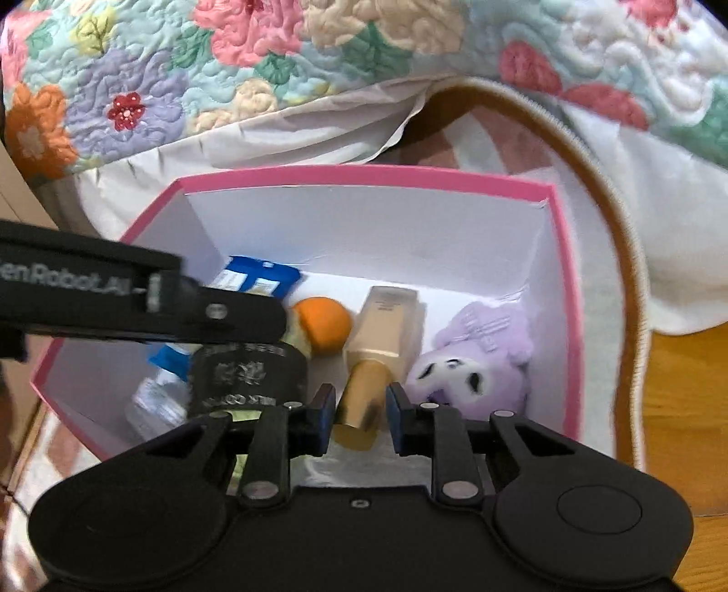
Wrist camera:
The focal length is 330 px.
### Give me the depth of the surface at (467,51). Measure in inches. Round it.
6 in

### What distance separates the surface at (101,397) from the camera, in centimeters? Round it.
19 cm

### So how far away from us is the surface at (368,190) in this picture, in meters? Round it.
0.20 m

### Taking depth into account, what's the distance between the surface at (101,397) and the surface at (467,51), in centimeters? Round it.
35 cm

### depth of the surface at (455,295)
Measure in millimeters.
246 mm

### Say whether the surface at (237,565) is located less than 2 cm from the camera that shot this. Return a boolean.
false

